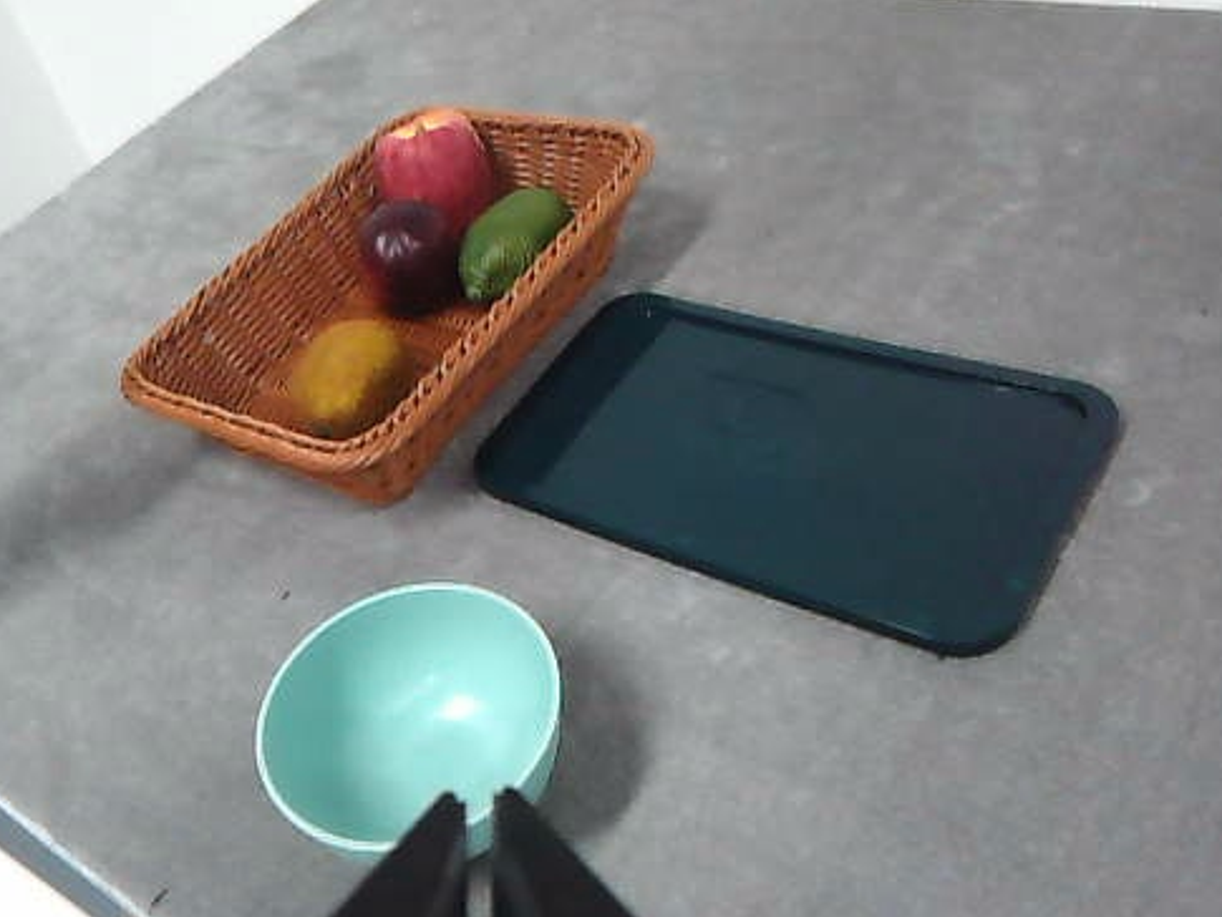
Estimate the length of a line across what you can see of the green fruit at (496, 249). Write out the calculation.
Physical size ≈ 7.3 cm
Opposite edges: (462, 288), (550, 190)
Size in the image = √((550 − 462)² + (288 − 190)²) = 132 px
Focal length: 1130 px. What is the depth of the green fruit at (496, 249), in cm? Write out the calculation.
Depth = focal length × physical size / size in the image = 1130 × 7.3 / 132 = 62.5 cm
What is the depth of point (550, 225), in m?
0.623
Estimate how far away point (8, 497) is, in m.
0.669
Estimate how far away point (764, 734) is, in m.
0.447
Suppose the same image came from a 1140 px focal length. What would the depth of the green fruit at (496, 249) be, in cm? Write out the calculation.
Depth = focal length × physical size / size in the image = 1140 × 7.3 / 132 = 63.0 cm
